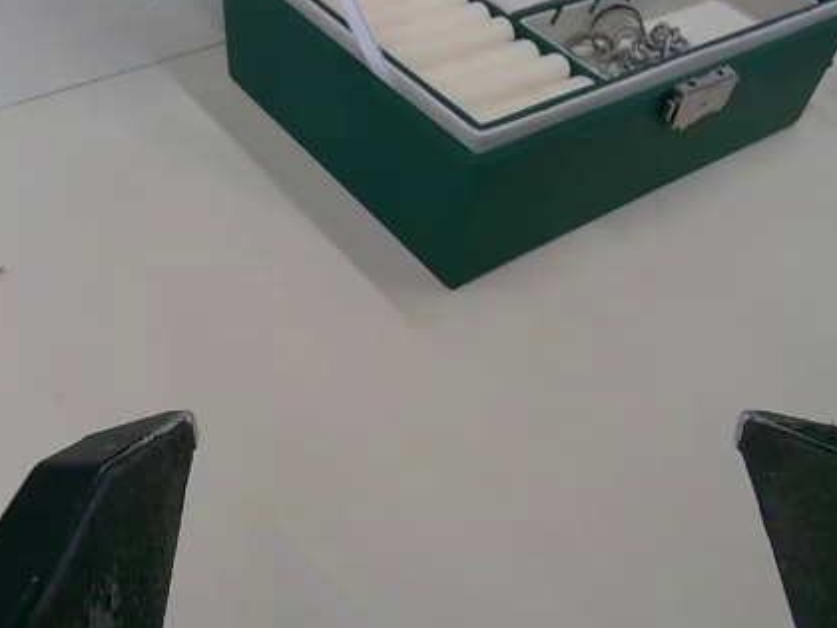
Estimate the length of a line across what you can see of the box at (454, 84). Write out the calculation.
True size ≈ 26.4 cm
Endpoints: (240, 84), (816, 84)
Size in the image = 816 - 240 = 576 px
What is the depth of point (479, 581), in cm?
21.0
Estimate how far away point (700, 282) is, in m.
0.298
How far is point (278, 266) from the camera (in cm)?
28.5
